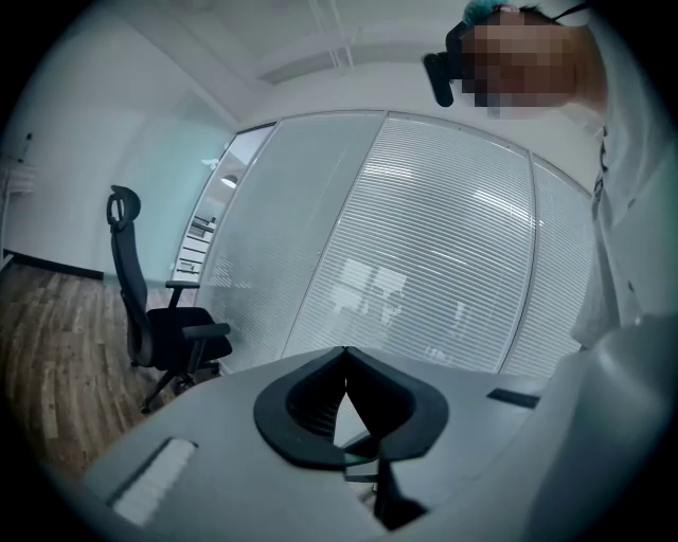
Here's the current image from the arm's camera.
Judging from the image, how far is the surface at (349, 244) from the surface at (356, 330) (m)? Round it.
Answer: Around 0.46 m.
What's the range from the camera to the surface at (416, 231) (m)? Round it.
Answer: Around 0.75 m.
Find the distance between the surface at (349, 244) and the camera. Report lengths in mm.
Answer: Around 857 mm.
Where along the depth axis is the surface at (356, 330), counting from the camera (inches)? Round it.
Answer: Around 30 in.
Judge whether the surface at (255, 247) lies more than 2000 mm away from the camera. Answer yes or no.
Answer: No.
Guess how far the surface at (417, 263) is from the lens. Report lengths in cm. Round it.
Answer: Around 73 cm.
